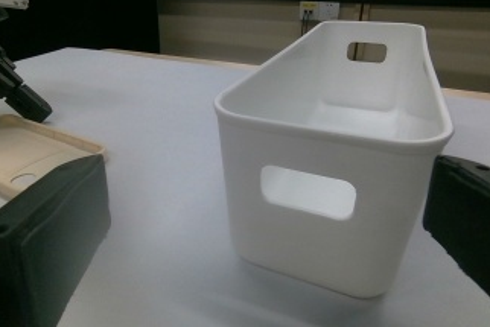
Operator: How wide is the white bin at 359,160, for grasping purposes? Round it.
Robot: Roughly 3 inches
